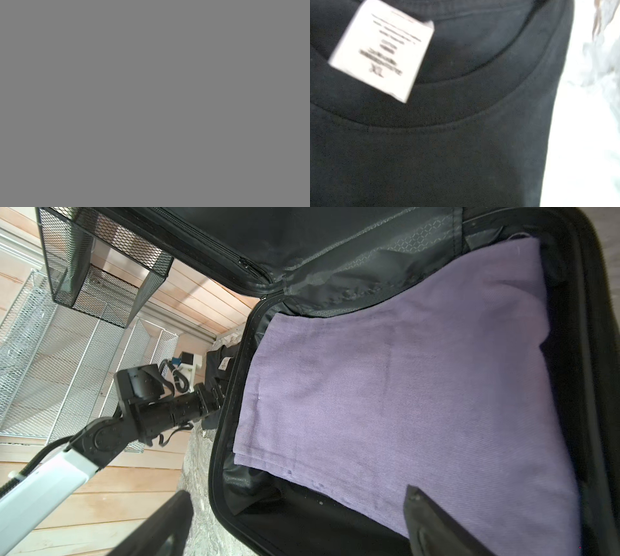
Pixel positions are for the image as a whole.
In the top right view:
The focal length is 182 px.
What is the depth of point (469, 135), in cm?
9.7
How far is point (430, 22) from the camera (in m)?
0.10
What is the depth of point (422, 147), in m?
0.09
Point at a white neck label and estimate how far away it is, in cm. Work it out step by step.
Pixel: (383, 49)
Edge pixels: (347, 26), (420, 63)
Size in the image = √((420 − 347)² + (63 − 26)²) = 82 px
True size ≈ 3.8 cm
Depth = focal length × true size / size in the image = 182 × 3.8 / 82 = 8.4 cm
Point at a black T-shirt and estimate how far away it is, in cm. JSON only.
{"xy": [411, 161], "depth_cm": 9.1}
